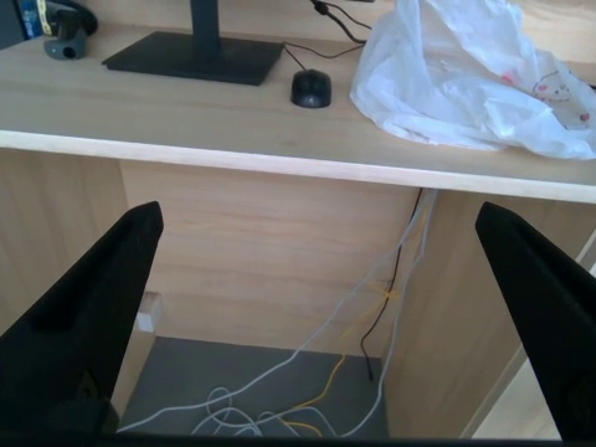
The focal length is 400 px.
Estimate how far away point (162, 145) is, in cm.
40.8
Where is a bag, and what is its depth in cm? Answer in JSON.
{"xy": [457, 86], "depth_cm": 39.1}
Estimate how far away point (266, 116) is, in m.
0.467
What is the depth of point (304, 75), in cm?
50.3
